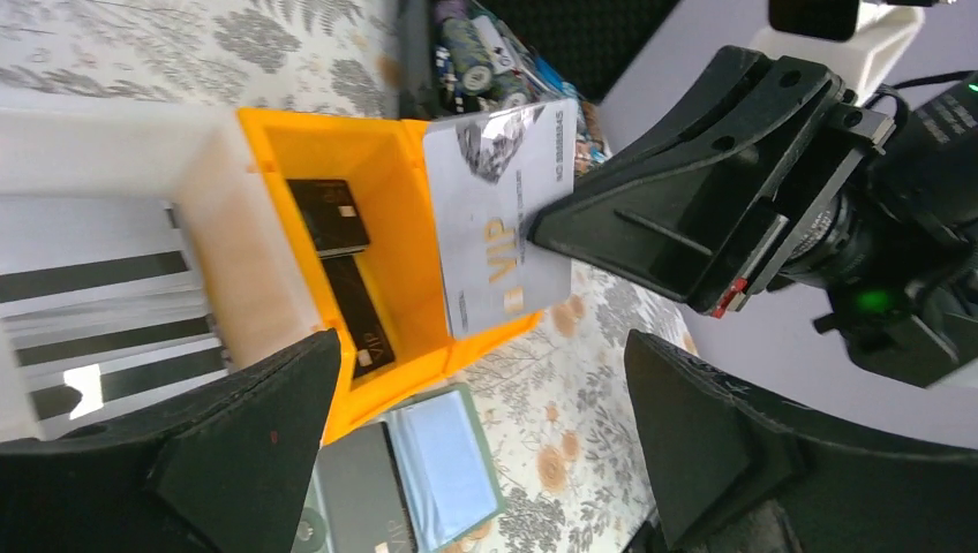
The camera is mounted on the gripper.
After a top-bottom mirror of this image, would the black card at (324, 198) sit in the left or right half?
Left.
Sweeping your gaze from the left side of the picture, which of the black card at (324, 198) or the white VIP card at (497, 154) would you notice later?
The white VIP card.
